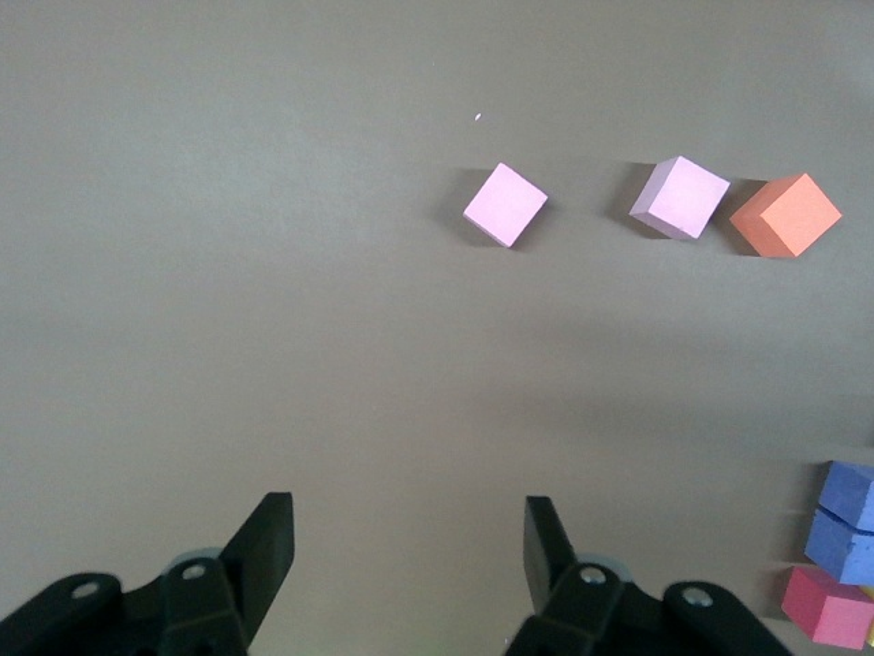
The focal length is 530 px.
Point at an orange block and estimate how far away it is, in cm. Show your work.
Position in the image: (790, 212)
Edges: (761, 188), (810, 243)
Size in pixels = √((810 − 761)² + (243 − 188)²) = 74 px
Actual size ≈ 8.0 cm
Distance = focal length × actual size ÷ size in pixels = 530 × 8.0 ÷ 74 = 57.3 cm
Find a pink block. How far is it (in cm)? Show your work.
Position in the image: (508, 201)
Edges: (485, 232), (524, 179)
Size in pixels = √((524 − 485)² + (232 − 179)²) = 66 px
Actual size ≈ 6.5 cm
Distance = focal length × actual size ÷ size in pixels = 530 × 6.5 ÷ 66 = 52.2 cm
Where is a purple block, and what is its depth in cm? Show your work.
Position in the image: (680, 194)
Edges: (647, 180), (710, 216)
Size in pixels = √((710 − 647)² + (216 − 180)²) = 73 px
Actual size ≈ 7.7 cm
Distance = focal length × actual size ÷ size in pixels = 530 × 7.7 ÷ 73 = 55.9 cm
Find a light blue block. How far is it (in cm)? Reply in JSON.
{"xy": [841, 550], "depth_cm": 60.4}
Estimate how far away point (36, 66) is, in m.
0.577
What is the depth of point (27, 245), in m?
0.608
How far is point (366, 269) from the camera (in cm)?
60.8
